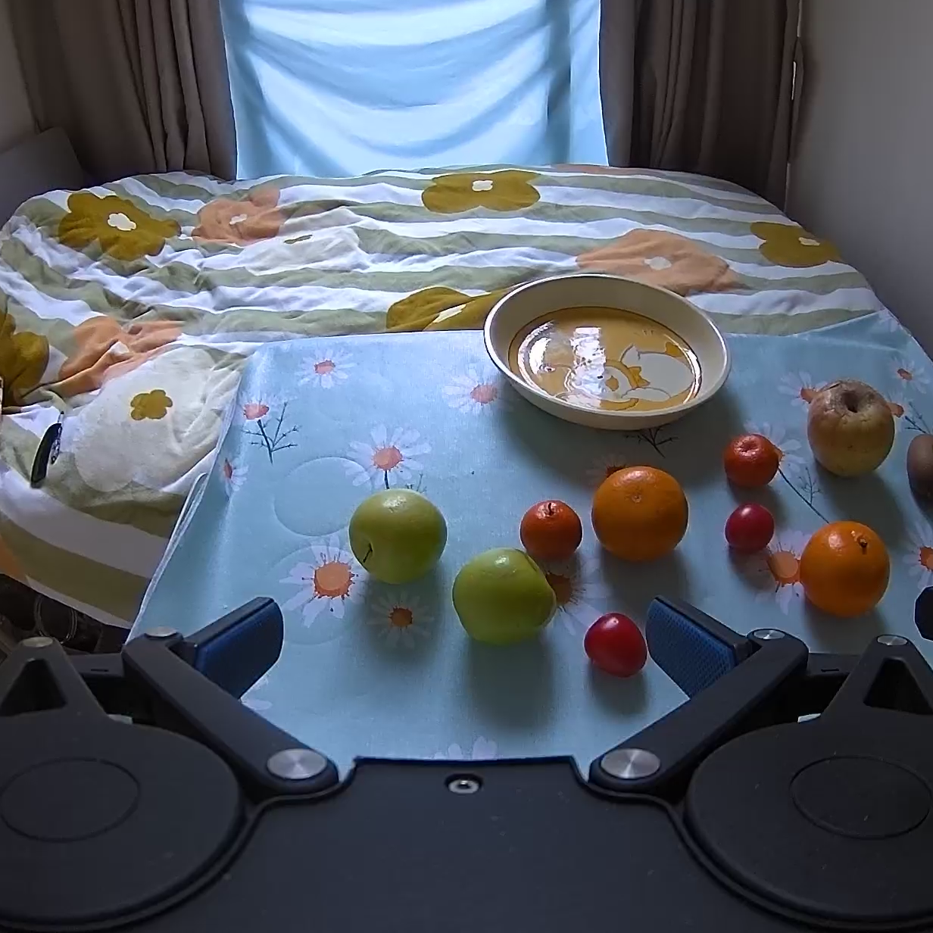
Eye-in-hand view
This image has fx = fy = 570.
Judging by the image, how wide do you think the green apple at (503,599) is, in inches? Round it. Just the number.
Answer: 2
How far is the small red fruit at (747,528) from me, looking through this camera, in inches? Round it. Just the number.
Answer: 13
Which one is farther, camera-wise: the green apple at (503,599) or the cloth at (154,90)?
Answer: cloth
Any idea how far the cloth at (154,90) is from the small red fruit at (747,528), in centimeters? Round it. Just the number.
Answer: 176
